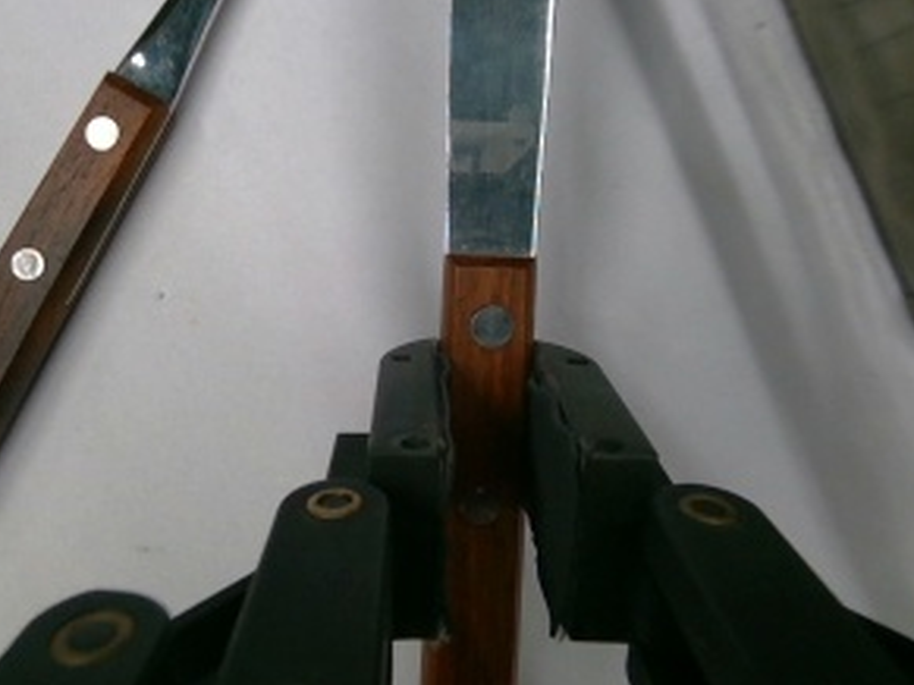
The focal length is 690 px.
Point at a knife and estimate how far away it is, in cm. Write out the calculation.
Pixel: (485, 202)
Edge pixels: (443, 343), (531, 347)
Apparent span = √((531 − 443)² + (347 − 343)²) = 88 px
Real span ≈ 1.1 cm
Distance from the camera = focal length × real span ÷ apparent span = 690 × 1.1 ÷ 88 = 8.6 cm
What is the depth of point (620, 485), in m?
0.068
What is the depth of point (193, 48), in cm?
12.4
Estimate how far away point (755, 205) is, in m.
0.129
